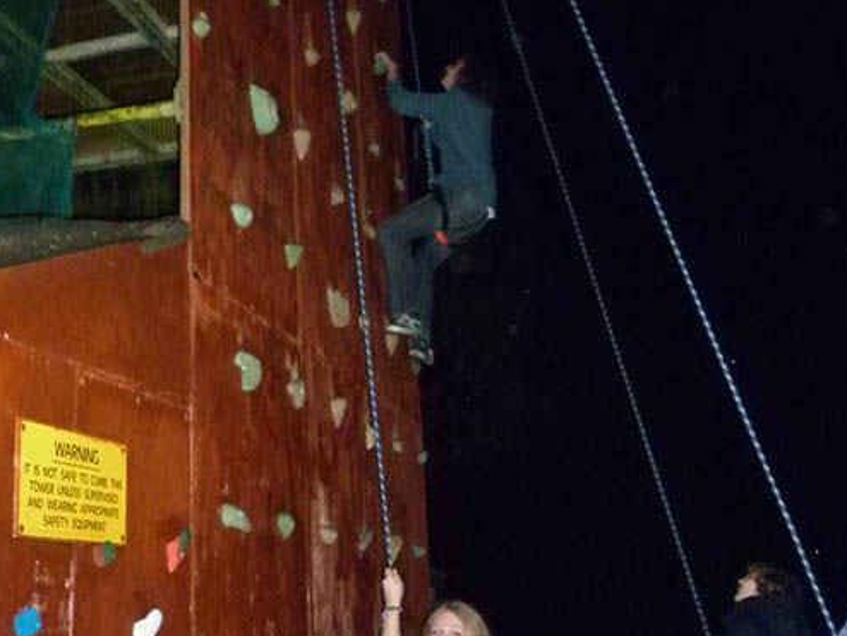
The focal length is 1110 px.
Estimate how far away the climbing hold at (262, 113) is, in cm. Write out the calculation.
Opposite edges: (254, 83), (263, 136)
Physical size ~ 18.1 cm
Size in the image = sqrt((263 - 254)**2 + (136 - 83)**2) = 54 px
Distance from the camera = focal length * physical size / size in the image = 1110 * 18.1 / 54 = 372.1 cm
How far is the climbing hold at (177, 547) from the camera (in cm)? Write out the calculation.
Opposite edges: (189, 529), (167, 570)
Physical size ~ 14.3 cm
Size in the image = sqrt((189 - 167)**2 + (570 - 529)**2) = 47 px
Distance from the camera = focal length * physical size / size in the image = 1110 * 14.3 / 47 = 337.7 cm
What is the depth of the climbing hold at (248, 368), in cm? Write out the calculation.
Opposite edges: (242, 350), (253, 391)
Physical size ~ 15.8 cm
Size in the image = sqrt((253 - 242)**2 + (391 - 350)**2) = 42 px
Distance from the camera = focal length * physical size / size in the image = 1110 * 15.8 / 42 = 417.6 cm
